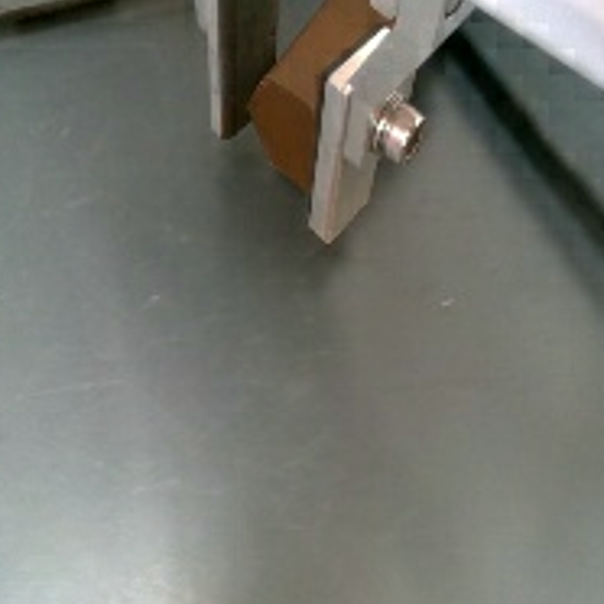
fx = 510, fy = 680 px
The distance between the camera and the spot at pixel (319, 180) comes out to 0.12 m.
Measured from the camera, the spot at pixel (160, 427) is 0.12 m away.
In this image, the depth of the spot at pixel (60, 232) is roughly 0.14 m.
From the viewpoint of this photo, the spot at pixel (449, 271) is 0.15 m away.
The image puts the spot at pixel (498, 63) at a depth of 0.18 m.
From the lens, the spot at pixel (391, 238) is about 0.16 m away.
